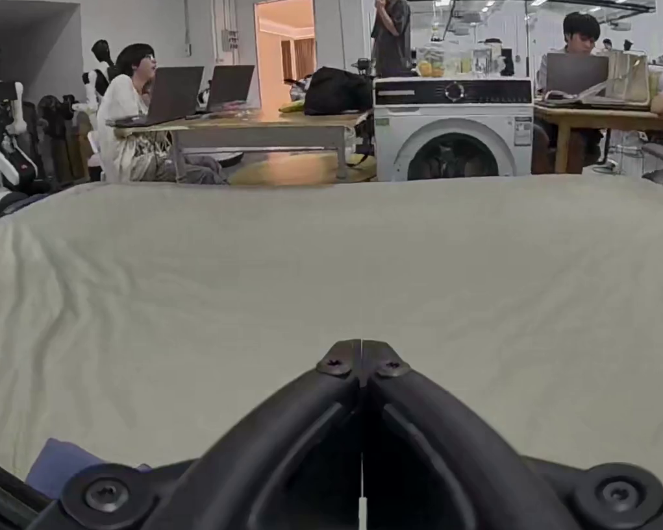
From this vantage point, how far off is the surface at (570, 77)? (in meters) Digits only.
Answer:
1.220
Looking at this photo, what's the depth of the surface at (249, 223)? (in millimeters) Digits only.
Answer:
773
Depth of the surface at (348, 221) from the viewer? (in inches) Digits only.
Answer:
29.3
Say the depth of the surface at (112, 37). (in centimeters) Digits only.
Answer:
387.8
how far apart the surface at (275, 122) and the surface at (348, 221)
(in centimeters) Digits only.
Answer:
56.6
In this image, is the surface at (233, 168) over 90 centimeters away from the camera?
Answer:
yes
